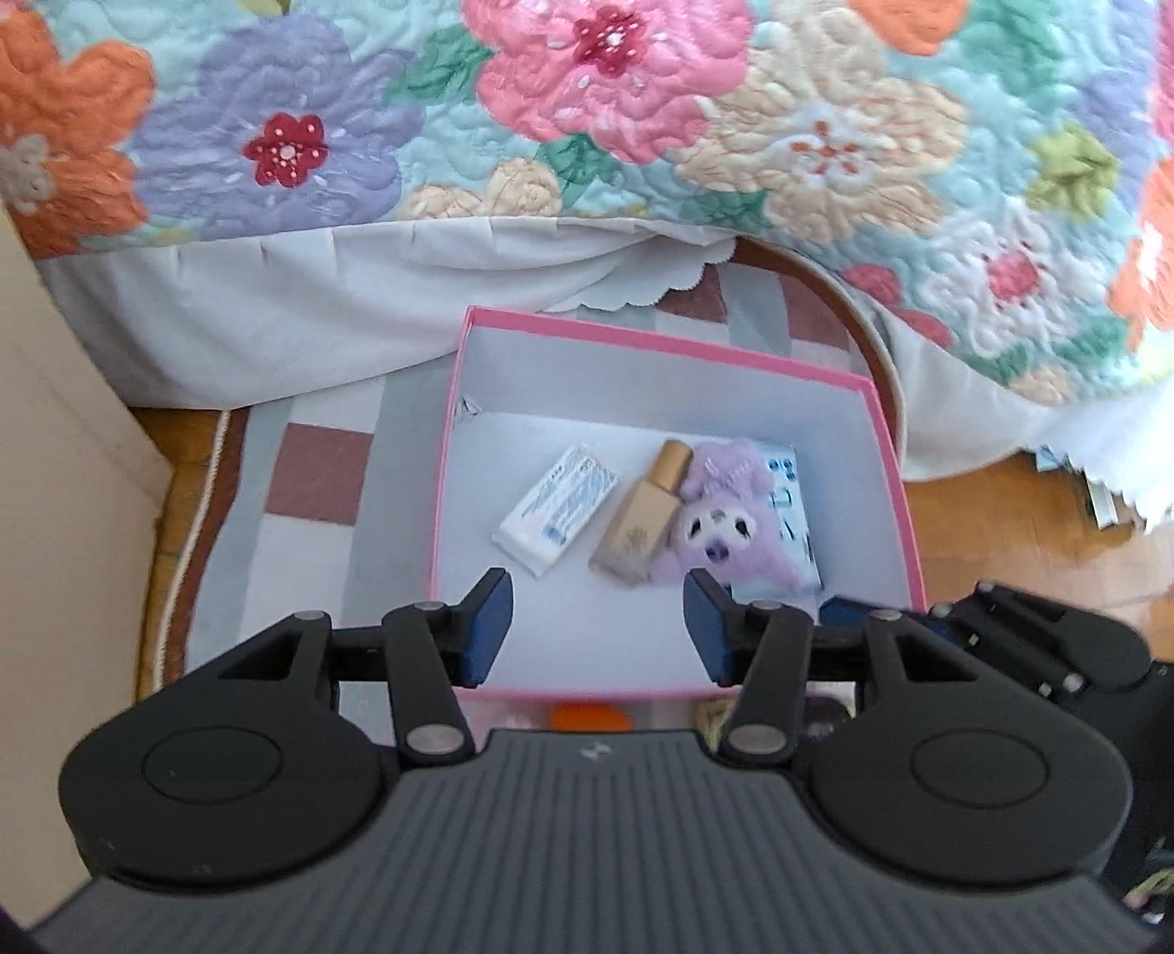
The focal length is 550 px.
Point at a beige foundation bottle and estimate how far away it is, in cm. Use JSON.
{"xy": [637, 531], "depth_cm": 33.8}
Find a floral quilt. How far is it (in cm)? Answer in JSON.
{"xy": [976, 160], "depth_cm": 21.4}
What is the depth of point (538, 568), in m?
0.334
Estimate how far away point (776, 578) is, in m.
0.338
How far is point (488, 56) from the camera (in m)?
0.248
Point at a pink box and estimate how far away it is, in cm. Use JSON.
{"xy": [540, 385], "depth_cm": 36.1}
